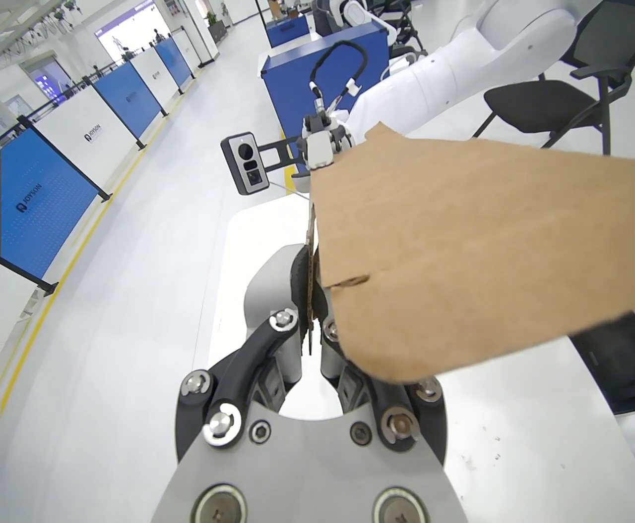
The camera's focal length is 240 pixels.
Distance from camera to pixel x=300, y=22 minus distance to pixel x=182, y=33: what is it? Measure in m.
-3.22m
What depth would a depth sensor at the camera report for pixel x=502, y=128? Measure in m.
1.58m
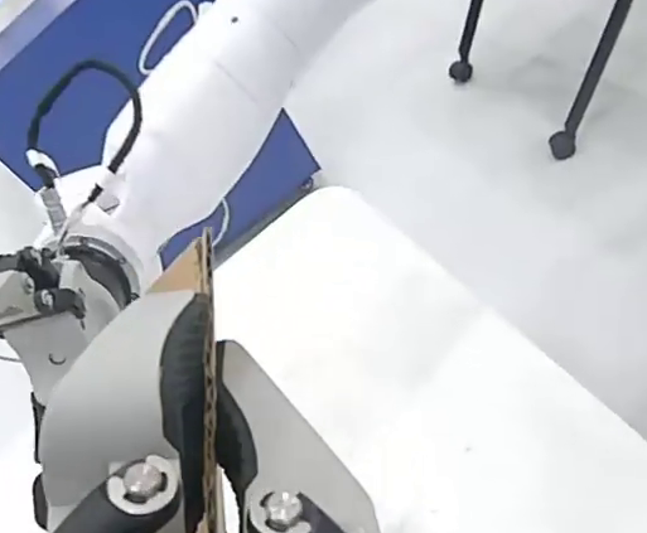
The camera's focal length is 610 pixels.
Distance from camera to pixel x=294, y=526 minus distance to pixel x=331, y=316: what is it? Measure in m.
-0.53m
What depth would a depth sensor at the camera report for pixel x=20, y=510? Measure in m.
0.62m
